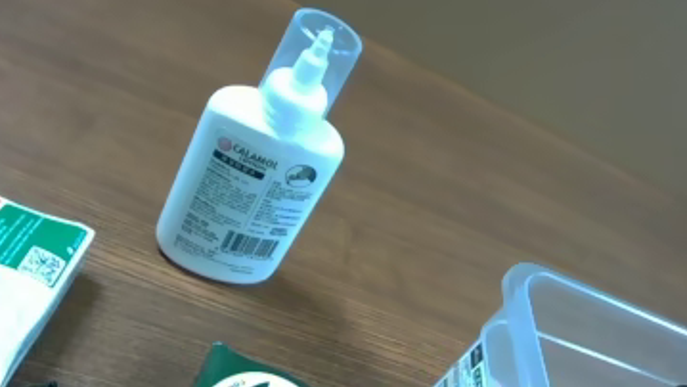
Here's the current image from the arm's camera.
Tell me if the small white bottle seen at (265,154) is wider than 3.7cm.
yes

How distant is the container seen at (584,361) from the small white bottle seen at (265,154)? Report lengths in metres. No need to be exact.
roughly 0.18m

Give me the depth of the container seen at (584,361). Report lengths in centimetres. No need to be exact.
roughly 29cm

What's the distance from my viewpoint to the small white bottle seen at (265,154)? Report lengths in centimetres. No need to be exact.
roughly 26cm

